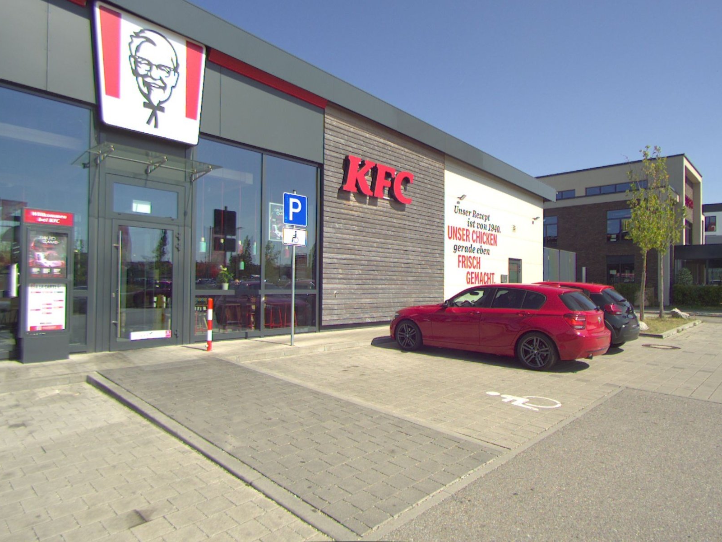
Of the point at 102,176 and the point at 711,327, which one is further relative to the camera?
the point at 711,327

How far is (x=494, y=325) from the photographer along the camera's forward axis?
799 cm

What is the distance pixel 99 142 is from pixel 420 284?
9680mm

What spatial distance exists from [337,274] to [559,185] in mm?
29135

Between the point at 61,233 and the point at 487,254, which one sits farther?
the point at 487,254

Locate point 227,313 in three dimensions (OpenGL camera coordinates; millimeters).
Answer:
(-4377, -1342, -14564)

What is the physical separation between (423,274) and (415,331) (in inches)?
213

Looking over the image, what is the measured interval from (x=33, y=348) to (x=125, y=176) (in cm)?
315

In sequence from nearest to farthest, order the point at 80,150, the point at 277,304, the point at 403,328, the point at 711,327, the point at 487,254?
the point at 80,150, the point at 403,328, the point at 277,304, the point at 711,327, the point at 487,254

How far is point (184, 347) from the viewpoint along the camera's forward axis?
8033 mm

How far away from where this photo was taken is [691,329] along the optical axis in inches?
536

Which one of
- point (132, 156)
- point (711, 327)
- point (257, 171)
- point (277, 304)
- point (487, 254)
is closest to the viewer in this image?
point (132, 156)

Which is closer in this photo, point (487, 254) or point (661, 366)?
point (661, 366)

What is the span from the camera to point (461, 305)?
8.46 meters

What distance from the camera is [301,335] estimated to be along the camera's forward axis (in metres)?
9.71

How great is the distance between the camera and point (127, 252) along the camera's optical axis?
3384cm

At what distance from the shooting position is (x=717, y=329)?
44.9ft

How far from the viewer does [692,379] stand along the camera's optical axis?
676 cm

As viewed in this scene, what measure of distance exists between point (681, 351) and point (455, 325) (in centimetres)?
520

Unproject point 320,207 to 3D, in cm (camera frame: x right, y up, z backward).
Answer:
(-103, 154, -1124)

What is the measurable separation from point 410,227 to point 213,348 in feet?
25.4

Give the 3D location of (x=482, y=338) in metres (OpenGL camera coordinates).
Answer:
(2.23, -1.20, -8.16)

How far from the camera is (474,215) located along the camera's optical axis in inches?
669
